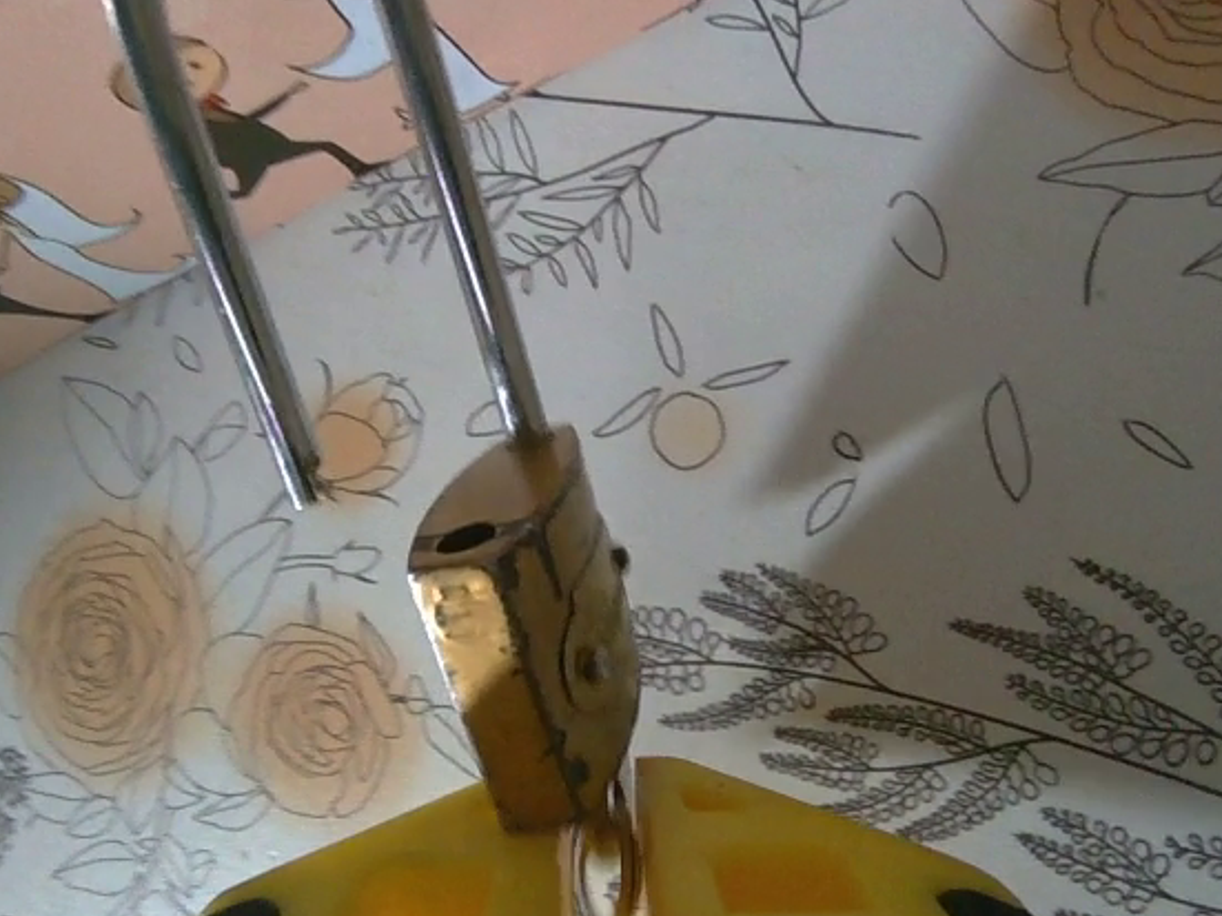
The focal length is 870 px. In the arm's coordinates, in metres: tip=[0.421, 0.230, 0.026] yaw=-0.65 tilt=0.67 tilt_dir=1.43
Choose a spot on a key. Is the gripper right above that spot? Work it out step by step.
Key: at (619, 857)
Spot straight below the gripper: (602, 803)
Error right in the picture ≈ 0.003 m
Error up in the picture ≈ -0.004 m
Picture right, in the arm's axes = (cos(yaw), sin(yaw)) = (cos(-0.65), sin(-0.65)) = (0.796, -0.605)
Picture up, in the arm's axes = (-sin(yaw), cos(yaw)) = (0.605, 0.796)
Move = error right * picture right + error up * picture up = 0.003 * (0.796, -0.605) + (-0.004) * (0.605, 0.796) = (0.000, -0.005) m
New position = tip + move = (0.421, 0.230) + (0.000, -0.005) = (0.421, 0.225) m
Distance to move = sqrt(0.000^2 + (-0.005)^2) = 0.005 m
Lined up (within 0.02 m)? 0.005 < 0.02, so yes
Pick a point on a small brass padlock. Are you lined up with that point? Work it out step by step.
Small brass padlock: at (531, 633)
Spot straight below the gripper: (602, 803)
Error right in the picture ≈ 0.005 m, after correcting for the viewing angle (in raw pixels, the point is left of the landing spot)
Error up in the picture ≈ 0.020 m
Picture right, in the arm's axes = (cos(yaw), sin(yaw)) = (cos(-0.65), sin(-0.65)) = (0.796, -0.605)
Picture up, in the arm's axes = (-sin(yaw), cos(yaw)) = (0.605, 0.796)
Move = error right * picture right + error up * picture up = 0.005 * (0.796, -0.605) + 0.020 * (0.605, 0.796) = (0.016, 0.013) m
New position = tip + move = (0.421, 0.230) + (0.016, 0.013) = (0.437, 0.243) m
Distance to move = sqrt(0.016^2 + 0.013^2) = 0.021 m
Lined up (within 0.02 m)? 0.021 >= 0.02, so no
